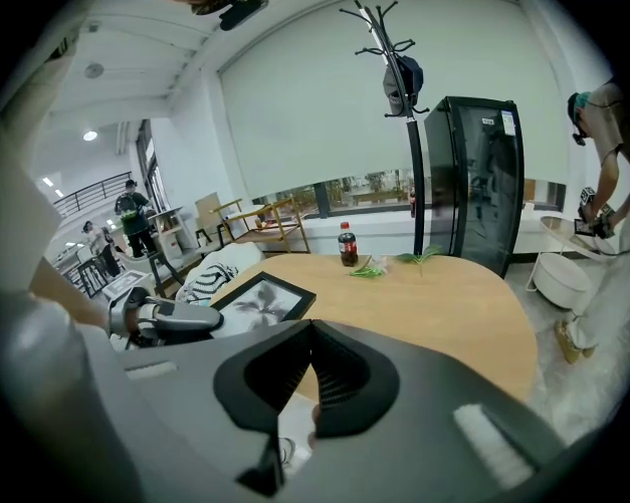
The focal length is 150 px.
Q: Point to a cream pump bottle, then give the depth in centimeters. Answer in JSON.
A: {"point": null, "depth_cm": null}
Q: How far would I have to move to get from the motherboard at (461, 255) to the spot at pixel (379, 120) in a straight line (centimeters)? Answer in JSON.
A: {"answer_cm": null}
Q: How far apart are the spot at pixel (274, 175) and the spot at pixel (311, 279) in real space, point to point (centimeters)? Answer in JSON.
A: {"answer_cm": 130.6}
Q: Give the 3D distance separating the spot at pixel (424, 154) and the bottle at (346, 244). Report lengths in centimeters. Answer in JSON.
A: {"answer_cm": 100.8}
